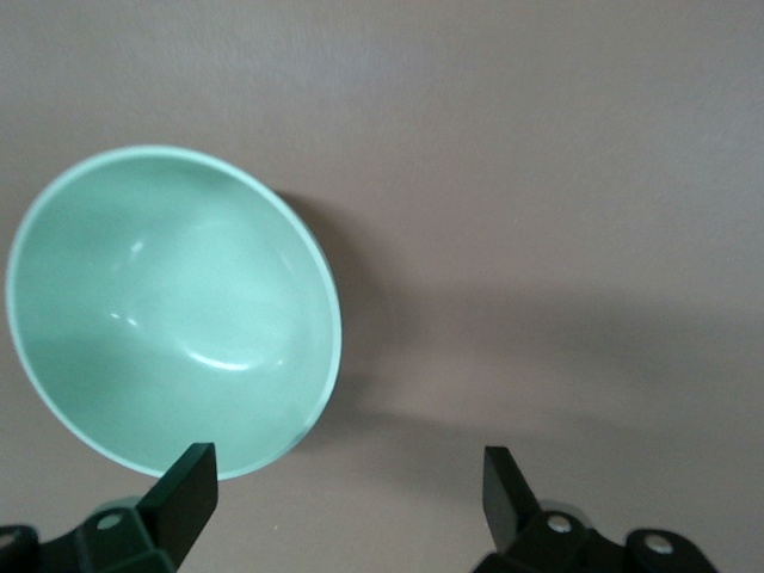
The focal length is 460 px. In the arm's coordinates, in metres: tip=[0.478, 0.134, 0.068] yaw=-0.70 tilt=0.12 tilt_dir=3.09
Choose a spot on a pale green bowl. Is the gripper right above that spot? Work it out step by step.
Pale green bowl: pixel (173, 305)
Going straight down, the gripper lands at: (376, 378)
Gap right in the image ≈ -0.101 m
Gap up in the image ≈ 0.038 m
Image right, in the arm's axes = (cos(yaw), sin(yaw)) = (cos(-0.70), sin(-0.70)) = (0.765, -0.644)
Image up, in the arm's axes = (-sin(yaw), cos(yaw)) = (0.644, 0.765)
Move = gap right × image right + gap up × image up = -0.101 × (0.765, -0.644) + 0.038 × (0.644, 0.765) = (-0.053, 0.094) m
New position = tip + move = (0.478, 0.134) + (-0.053, 0.094) = (0.425, 0.228) m
Distance to move = √((-0.053)² + 0.094²) = 0.108 m
Lined up (within 0.02 m)? 0.108 ≥ 0.02, so no
